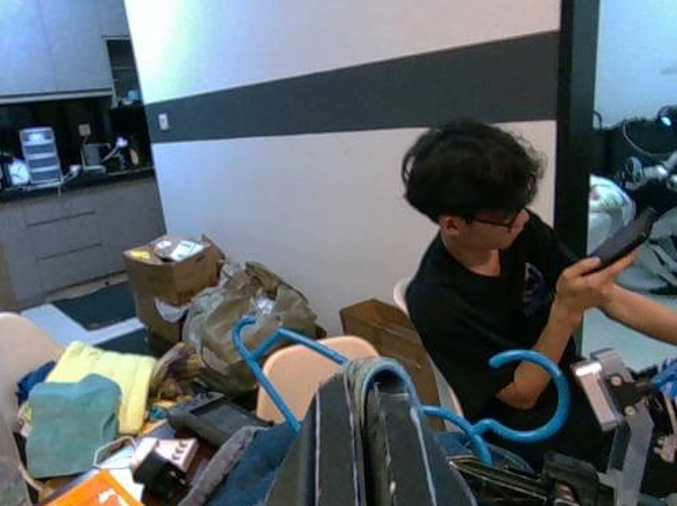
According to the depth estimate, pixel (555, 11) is 1142 millimetres from the camera.
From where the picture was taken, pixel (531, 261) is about 1009 millimetres away.
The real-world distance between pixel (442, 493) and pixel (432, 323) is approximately 956 millimetres.
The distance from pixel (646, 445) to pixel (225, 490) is 295 millimetres.
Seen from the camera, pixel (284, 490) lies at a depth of 81 millimetres.
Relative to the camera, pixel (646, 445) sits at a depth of 327 millimetres.
